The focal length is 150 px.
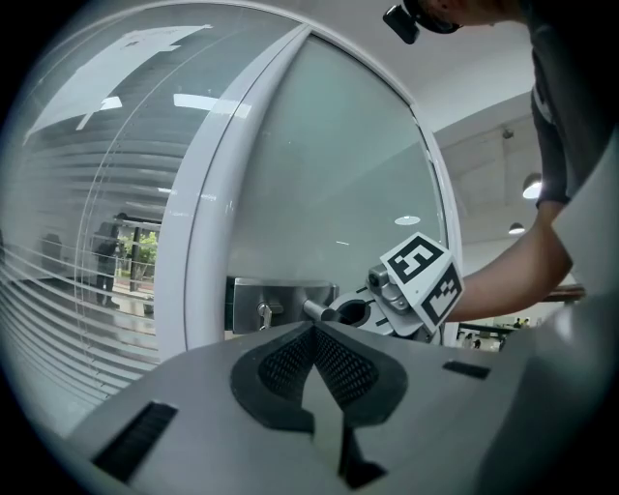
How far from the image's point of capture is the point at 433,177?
2.036ft

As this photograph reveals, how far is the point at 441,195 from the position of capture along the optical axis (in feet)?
1.97

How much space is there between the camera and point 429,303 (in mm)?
112
